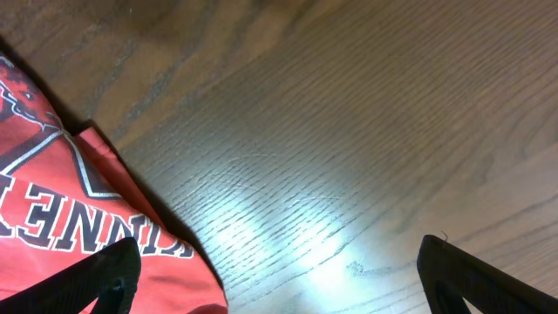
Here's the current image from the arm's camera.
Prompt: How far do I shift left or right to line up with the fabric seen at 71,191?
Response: Left: 13 cm

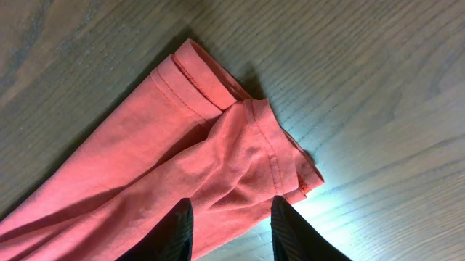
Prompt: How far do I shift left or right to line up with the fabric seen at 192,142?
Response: Left: 3 cm

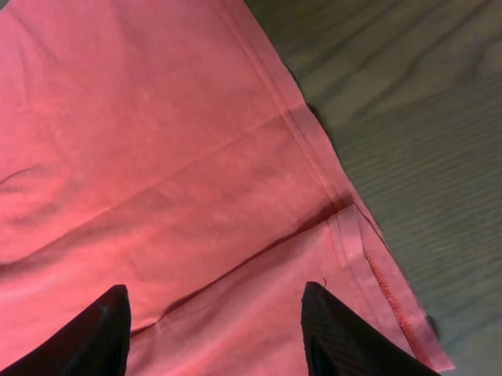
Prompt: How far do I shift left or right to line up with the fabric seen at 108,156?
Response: Left: 8 cm

